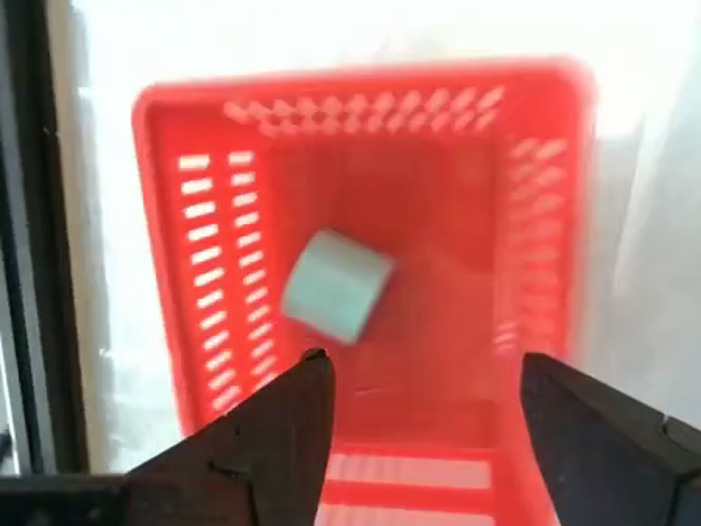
Please work out how wide the teal block is. In centimetres, please. Format: JSON -> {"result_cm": 3}
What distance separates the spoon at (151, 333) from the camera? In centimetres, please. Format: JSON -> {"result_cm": null}
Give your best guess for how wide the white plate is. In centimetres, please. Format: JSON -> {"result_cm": null}
Give a pixel on the red basket, and its distance along the optical axis in centimetres. Format: JSON -> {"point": [349, 95], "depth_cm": 12}
